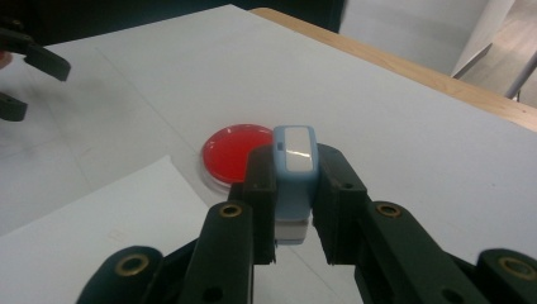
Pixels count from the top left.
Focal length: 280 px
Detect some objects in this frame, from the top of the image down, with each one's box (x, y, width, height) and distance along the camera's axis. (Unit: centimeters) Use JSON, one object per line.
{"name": "red round button", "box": [203, 124, 69, 60], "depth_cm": 24.9}
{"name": "white paper sheet", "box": [0, 157, 206, 147], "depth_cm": 19.0}

